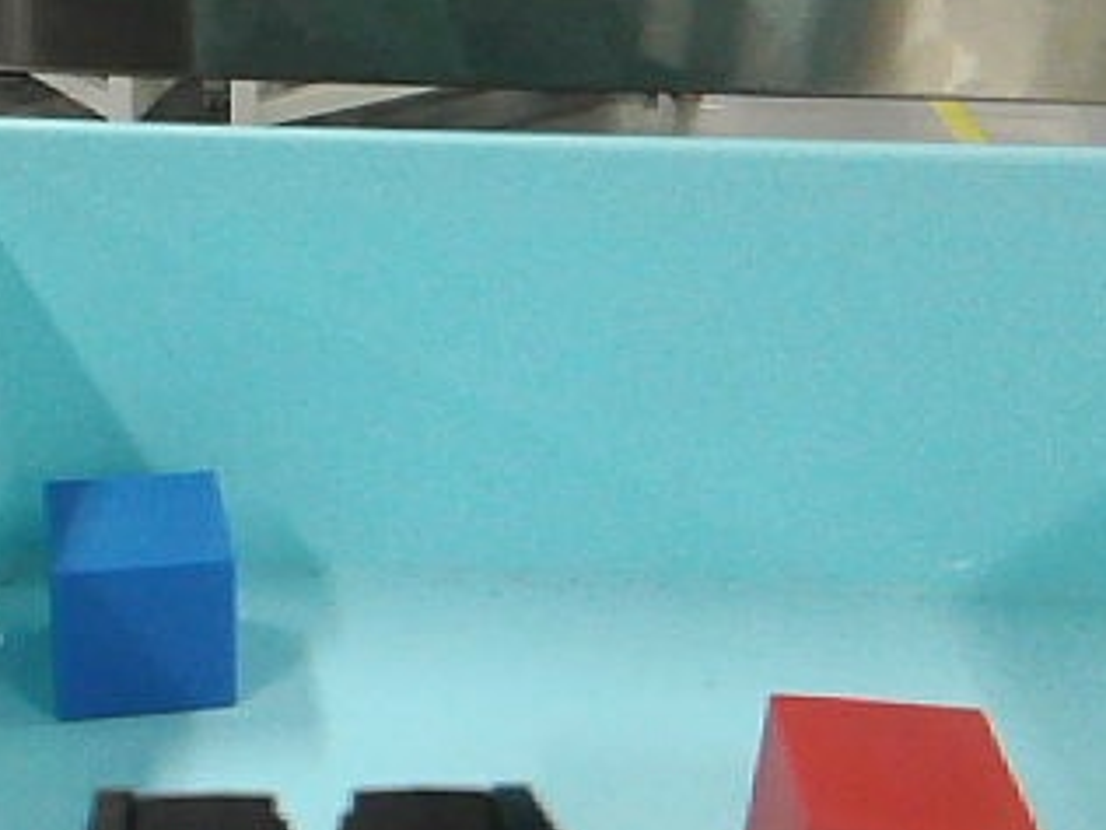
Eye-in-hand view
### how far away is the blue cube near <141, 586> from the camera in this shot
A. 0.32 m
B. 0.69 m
A.

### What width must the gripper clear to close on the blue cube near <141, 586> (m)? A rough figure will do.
0.03 m

